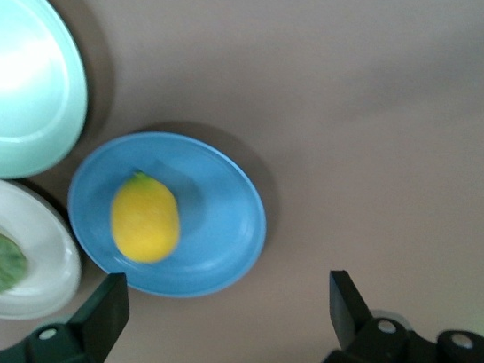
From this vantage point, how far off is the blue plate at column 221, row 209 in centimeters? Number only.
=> 35.1
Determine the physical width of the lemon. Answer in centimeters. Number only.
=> 6.0
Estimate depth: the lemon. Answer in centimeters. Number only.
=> 30.0
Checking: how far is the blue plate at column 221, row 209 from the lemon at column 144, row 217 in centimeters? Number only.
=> 8.0
